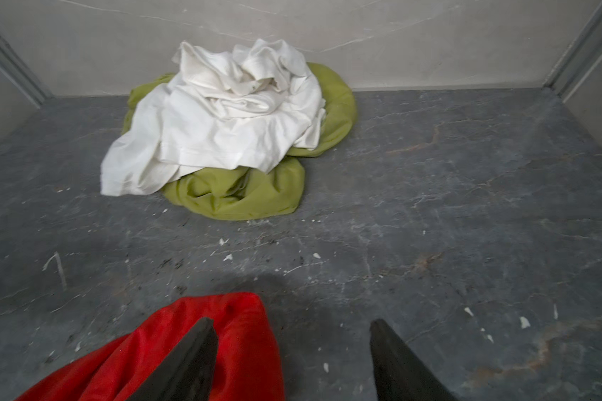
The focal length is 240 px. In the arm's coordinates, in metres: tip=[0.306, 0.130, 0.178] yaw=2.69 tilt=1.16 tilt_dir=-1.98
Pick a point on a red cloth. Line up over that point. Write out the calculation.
Red cloth: pixel (97, 380)
Spot straight below the gripper: (308, 370)
Gap right in the picture ~ -0.142 m
Gap up in the picture ~ -0.010 m
Picture right, in the arm's axes = (cos(yaw), sin(yaw)) = (cos(2.69), sin(2.69)) = (-0.900, 0.436)
Picture up, in the arm's axes = (-sin(yaw), cos(yaw)) = (-0.436, -0.900)
Move = gap right * picture right + gap up * picture up = -0.142 * (-0.900, 0.436) + (-0.010) * (-0.436, -0.900) = (0.132, -0.053) m
Target = tip + move = (0.306, 0.130) + (0.132, -0.053) = (0.438, 0.077) m
Distance to move = sqrt(0.132**2 + (-0.053)**2) = 0.142 m
Already lined up (within 0.02 m)? 0.142 >= 0.02, so no
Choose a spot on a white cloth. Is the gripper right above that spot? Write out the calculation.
White cloth: pixel (239, 106)
Spot straight below the gripper: (308, 370)
Gap right in the picture ~ -0.068 m
Gap up in the picture ~ 0.244 m
Picture right, in the arm's axes = (cos(yaw), sin(yaw)) = (cos(2.69), sin(2.69)) = (-0.900, 0.436)
Picture up, in the arm's axes = (-sin(yaw), cos(yaw)) = (-0.436, -0.900)
Move = gap right * picture right + gap up * picture up = -0.068 * (-0.900, 0.436) + 0.244 * (-0.436, -0.900) = (-0.045, -0.249) m
Target = tip + move = (0.306, 0.130) + (-0.045, -0.249) = (0.261, -0.119) m
Distance to move = sqrt((-0.045)**2 + (-0.249)**2) = 0.253 m
Lined up (within 0.02 m)? 0.253 >= 0.02, so no
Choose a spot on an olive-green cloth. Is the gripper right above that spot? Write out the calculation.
Olive-green cloth: pixel (241, 193)
Spot straight below the gripper: (308, 370)
Gap right in the picture ~ -0.080 m
Gap up in the picture ~ 0.183 m
Picture right, in the arm's axes = (cos(yaw), sin(yaw)) = (cos(2.69), sin(2.69)) = (-0.900, 0.436)
Picture up, in the arm's axes = (-sin(yaw), cos(yaw)) = (-0.436, -0.900)
Move = gap right * picture right + gap up * picture up = -0.080 * (-0.900, 0.436) + 0.183 * (-0.436, -0.900) = (-0.008, -0.200) m
Target = tip + move = (0.306, 0.130) + (-0.008, -0.200) = (0.298, -0.070) m
Distance to move = sqrt((-0.008)**2 + (-0.200)**2) = 0.200 m
Lined up (within 0.02 m)? 0.200 >= 0.02, so no
